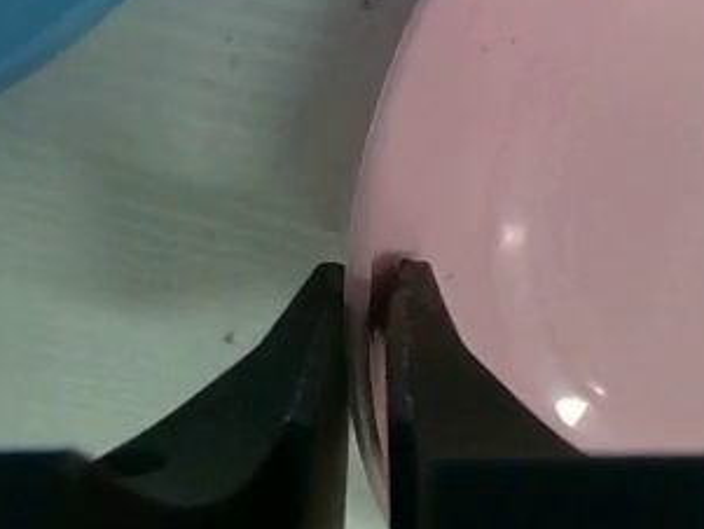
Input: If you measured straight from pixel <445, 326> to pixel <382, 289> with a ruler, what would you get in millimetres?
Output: 31
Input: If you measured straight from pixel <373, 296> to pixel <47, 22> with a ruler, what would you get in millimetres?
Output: 60
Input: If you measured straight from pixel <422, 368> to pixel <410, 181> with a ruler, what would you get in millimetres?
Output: 48
